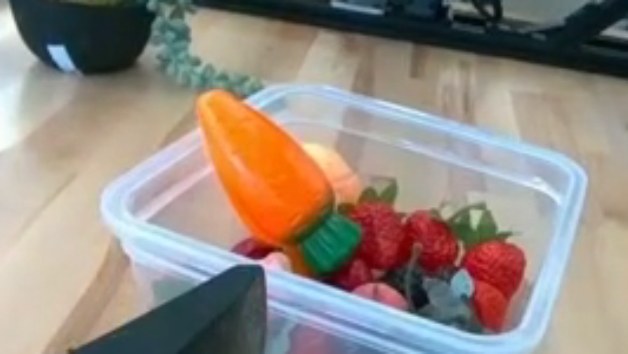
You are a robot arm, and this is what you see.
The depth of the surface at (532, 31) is 709 millimeters.
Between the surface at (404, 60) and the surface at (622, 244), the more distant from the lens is the surface at (404, 60).
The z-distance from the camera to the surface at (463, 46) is 709 millimeters.
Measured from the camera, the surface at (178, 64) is 562 millimeters away.
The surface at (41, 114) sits 497 millimeters from the camera.
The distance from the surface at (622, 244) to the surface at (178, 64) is 328 millimeters.
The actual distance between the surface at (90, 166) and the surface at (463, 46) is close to 391 millimeters.
